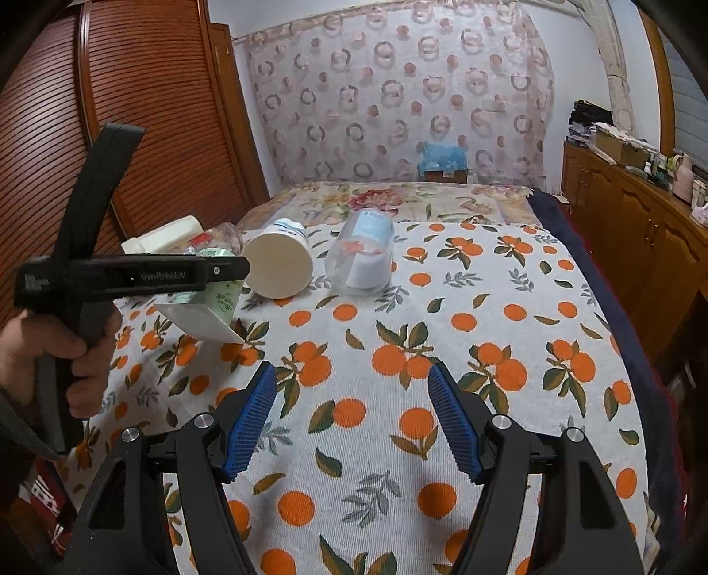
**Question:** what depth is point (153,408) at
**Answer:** about 18 cm

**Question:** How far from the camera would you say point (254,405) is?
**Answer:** about 8 cm

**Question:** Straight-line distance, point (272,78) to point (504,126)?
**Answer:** about 183 cm

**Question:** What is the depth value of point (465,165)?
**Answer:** about 162 cm

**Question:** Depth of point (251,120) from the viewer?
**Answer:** about 185 cm

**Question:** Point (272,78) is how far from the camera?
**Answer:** about 161 cm

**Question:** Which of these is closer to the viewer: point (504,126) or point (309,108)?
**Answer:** point (504,126)

